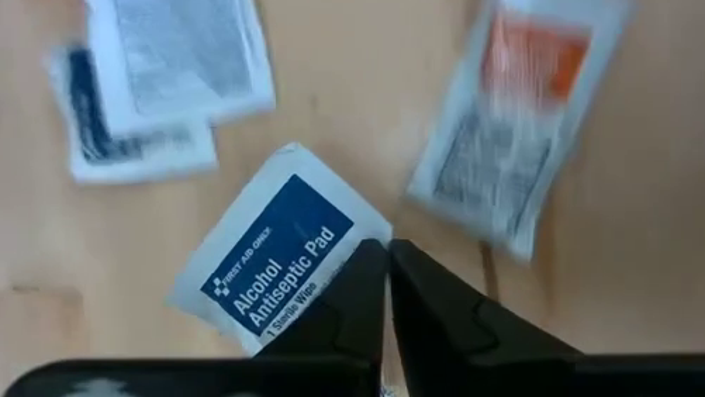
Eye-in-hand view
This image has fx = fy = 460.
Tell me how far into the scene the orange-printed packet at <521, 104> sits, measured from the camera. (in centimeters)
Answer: About 10.9 centimeters
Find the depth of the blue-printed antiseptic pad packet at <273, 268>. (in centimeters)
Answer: About 12.4 centimeters
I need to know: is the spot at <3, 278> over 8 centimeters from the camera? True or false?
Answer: True
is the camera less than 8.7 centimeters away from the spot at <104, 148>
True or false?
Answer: False
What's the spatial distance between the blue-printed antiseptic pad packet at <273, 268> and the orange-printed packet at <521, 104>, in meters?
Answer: About 0.076 meters
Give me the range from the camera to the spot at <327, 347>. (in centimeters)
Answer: About 6.1 centimeters
